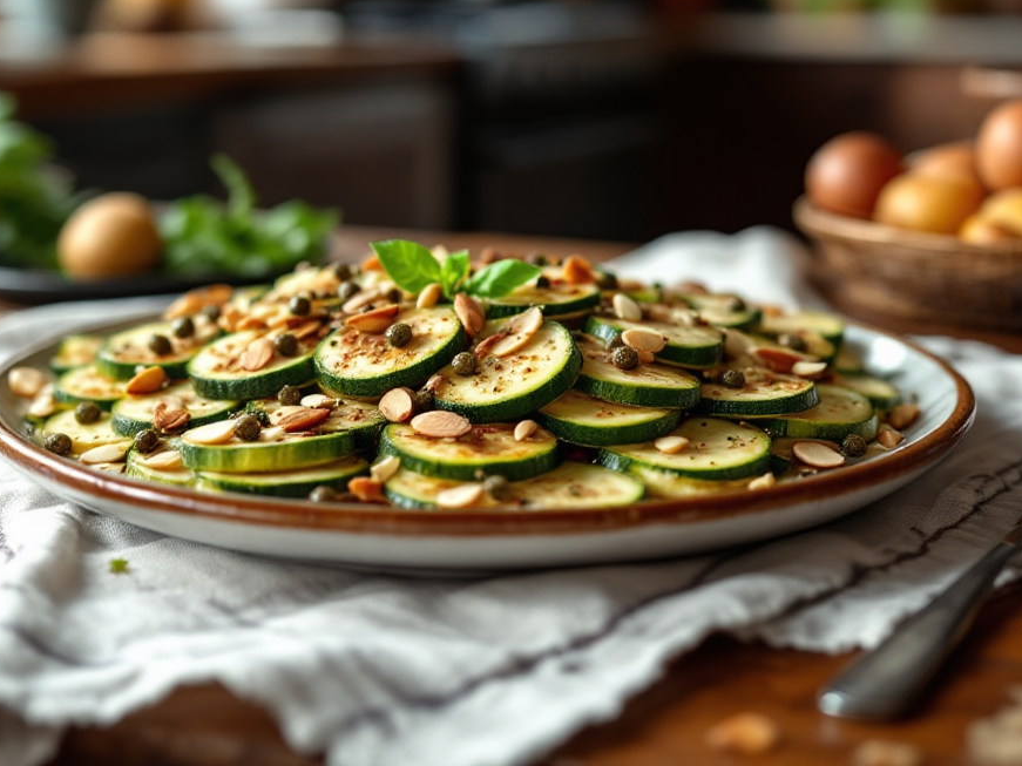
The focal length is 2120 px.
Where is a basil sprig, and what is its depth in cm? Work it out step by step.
Location: (451, 271)
Edge pixels: (378, 259), (539, 277)
Apparent size = √((539 - 378)² + (277 - 259)²) = 162 px
Physical size ≈ 5.1 cm
Depth = focal length × physical size / apparent size = 2120 × 5.1 / 162 = 66.7 cm
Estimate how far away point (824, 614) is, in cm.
55.9
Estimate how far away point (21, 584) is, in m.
0.561
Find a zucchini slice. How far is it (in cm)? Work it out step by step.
Location: (528, 489)
Edge pixels: (383, 489), (642, 487)
Apparent size = √((642 - 383)² + (489 - 487)²) = 259 px
Physical size ≈ 7.1 cm
Depth = focal length × physical size / apparent size = 2120 × 7.1 / 259 = 58.1 cm
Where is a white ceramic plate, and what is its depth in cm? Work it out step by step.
Location: (500, 529)
Edge pixels: (15, 465), (965, 429)
Apparent size = √((965 - 15)² + (465 - 429)²) = 951 px
Physical size ≈ 25.1 cm
Depth = focal length × physical size / apparent size = 2120 × 25.1 / 951 = 56.0 cm
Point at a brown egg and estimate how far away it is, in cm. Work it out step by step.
Location: (927, 203)
Edge pixels: (874, 209), (980, 200)
Apparent size = √((980 - 874)² + (209 - 200)²) = 106 px
Physical size ≈ 4.7 cm
Depth = focal length × physical size / apparent size = 2120 × 4.7 / 106 = 94.0 cm
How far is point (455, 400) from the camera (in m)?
0.610
